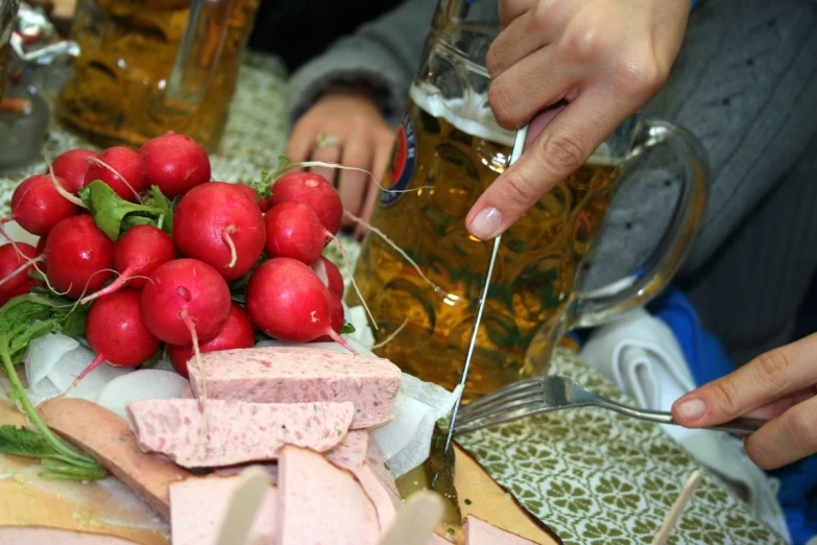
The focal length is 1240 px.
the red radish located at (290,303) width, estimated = 3.0 cm
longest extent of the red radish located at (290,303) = 5.0 cm
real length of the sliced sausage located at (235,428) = 7.4 cm
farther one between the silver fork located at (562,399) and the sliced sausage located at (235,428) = The silver fork
